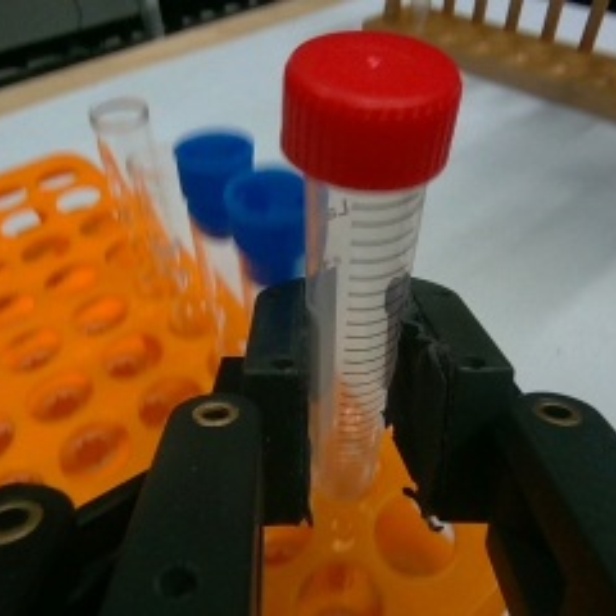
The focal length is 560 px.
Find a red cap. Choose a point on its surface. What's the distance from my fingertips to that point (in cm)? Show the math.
Where the fingertips would meet: pixel (347, 346), depth: about 11.4 cm
Red cap: pixel (373, 83), depth: about 5.0 cm
Forward = object depth - fingertip depth = 5.0 - 11.4 = -6.4 cm
Right of the fingertips: about -0.3 cm
Down from the fingertips: about -2.8 cm
Total distance = sqrt(forward^2 + right^2 + down^2) = sqrt((-6.4)^2 + (-0.3)^2 + (-2.8)^2) = 7.0 cm
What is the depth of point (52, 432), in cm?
14.6
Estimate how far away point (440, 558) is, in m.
0.123
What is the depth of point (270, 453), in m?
0.079
